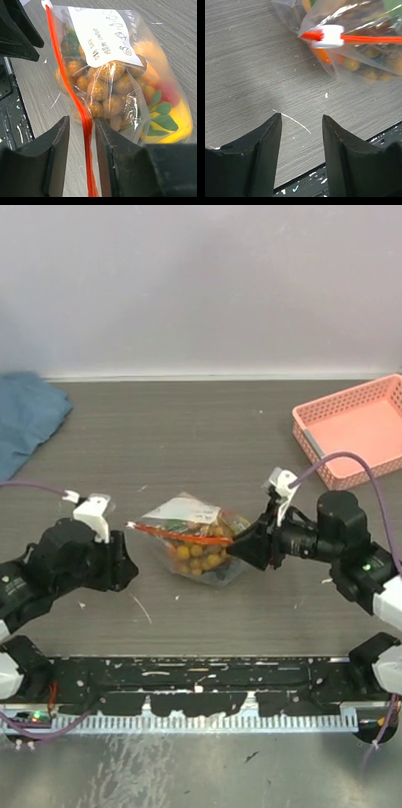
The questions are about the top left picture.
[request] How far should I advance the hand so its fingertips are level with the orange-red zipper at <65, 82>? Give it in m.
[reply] It's 0.035 metres.
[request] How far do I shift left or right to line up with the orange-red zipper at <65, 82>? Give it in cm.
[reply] Looks like 1.6 centimetres to the left.
